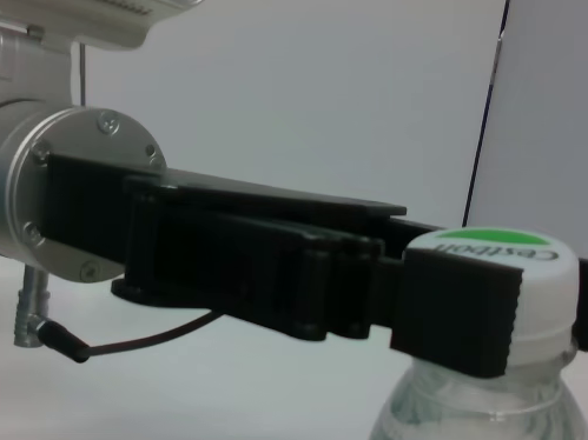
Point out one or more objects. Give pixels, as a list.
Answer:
- green-and-white cap (490, 251)

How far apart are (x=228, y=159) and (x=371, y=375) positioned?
0.277 meters

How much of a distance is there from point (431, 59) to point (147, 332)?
384mm

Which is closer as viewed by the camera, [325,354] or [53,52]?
[53,52]

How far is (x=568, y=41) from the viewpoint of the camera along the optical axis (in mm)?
625

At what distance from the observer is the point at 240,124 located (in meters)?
0.686

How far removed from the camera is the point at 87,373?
47.7 centimetres

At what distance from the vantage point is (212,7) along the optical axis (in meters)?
0.646

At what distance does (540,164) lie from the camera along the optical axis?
66.0 centimetres

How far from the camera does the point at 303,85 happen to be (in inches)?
27.05

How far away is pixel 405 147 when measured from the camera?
0.732 m

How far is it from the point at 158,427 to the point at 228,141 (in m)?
0.330

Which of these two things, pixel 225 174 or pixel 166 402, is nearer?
pixel 166 402

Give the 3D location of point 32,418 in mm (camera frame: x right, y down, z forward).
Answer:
(-157, 119, 424)

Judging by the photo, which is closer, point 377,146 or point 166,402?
point 166,402

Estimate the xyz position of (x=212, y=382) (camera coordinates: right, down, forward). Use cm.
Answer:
(-5.5, 11.1, 48.2)

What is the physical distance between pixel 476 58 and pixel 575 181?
0.569 feet

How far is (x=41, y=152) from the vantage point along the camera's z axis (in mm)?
203
